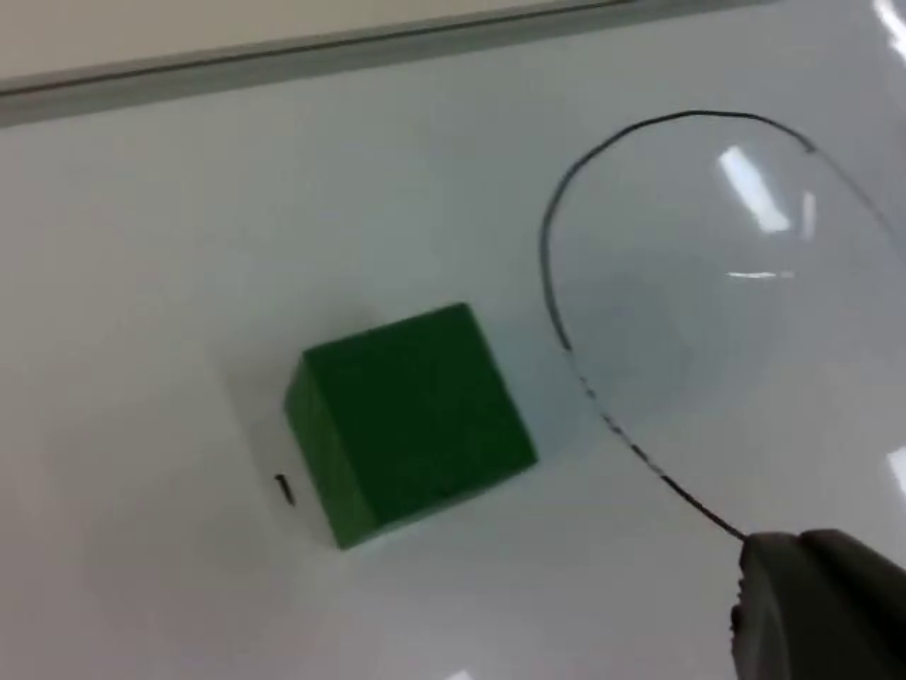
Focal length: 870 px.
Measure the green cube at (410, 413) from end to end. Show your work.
Physical size: about 6.3 cm
Edges: (306, 457), (500, 376)
Size in pixels = sqrt((500 - 306)^2 + (457 - 376)^2) = 210 px
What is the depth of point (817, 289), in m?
0.364
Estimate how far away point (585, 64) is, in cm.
37.2
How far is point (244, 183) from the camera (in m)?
0.301
